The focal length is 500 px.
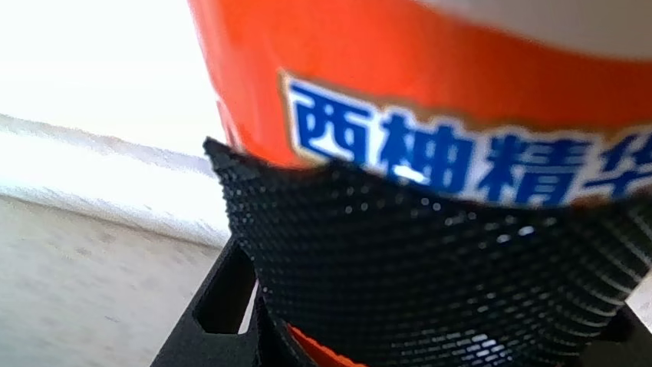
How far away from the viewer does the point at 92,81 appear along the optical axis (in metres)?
0.220

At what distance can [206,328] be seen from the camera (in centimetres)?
9.6

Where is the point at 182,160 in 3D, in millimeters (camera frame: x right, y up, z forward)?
(-67, 10, 238)

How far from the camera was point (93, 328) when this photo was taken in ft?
0.665

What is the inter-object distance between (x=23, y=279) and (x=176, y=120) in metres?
0.096

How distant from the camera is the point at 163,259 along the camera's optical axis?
0.235 m

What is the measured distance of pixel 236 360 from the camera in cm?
8.7

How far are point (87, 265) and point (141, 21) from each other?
0.111 meters

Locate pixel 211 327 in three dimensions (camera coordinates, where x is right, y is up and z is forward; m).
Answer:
(-0.022, -0.028, 0.096)

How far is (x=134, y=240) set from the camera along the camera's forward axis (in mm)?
241

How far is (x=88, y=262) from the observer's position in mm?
230

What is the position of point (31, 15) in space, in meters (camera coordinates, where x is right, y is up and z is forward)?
(-0.116, 0.066, 0.205)

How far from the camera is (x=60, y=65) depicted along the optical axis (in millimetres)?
220

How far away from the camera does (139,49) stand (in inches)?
7.89

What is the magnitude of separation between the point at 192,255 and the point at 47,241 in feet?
0.229
